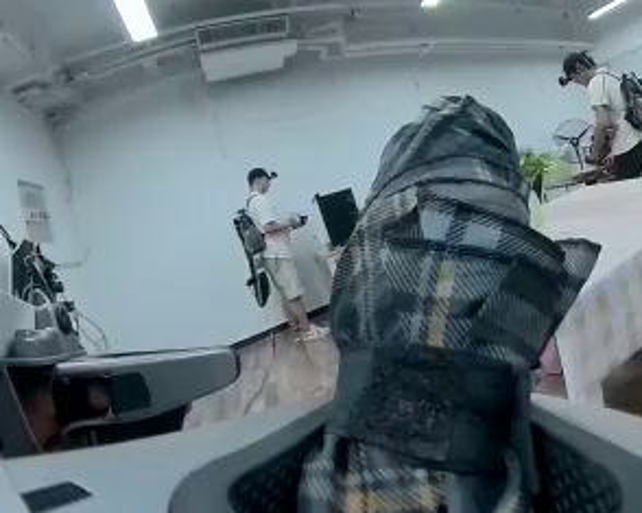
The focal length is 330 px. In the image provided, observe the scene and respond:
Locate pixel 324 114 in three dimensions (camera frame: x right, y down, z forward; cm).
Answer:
(-1.9, -183.0, 411.8)

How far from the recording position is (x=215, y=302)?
3.979 metres

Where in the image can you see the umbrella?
[426, 387]

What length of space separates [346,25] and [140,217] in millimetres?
3478

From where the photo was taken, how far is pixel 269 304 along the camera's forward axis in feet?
13.469

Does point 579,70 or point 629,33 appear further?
point 629,33

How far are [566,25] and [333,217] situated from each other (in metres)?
6.557

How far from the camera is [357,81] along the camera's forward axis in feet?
13.677

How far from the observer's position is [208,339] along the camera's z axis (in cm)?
397.1

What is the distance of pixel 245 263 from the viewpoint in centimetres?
403.7

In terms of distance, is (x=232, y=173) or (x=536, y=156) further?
(x=232, y=173)

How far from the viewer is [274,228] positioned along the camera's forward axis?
329.5 centimetres

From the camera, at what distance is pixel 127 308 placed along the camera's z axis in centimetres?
380.2

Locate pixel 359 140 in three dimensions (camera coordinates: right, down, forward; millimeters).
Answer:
(462, -1539, 4232)

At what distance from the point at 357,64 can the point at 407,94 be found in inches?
33.33

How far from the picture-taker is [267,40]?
10.535ft

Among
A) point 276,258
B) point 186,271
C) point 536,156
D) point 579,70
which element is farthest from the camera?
point 186,271

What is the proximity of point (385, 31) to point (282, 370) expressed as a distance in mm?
4359
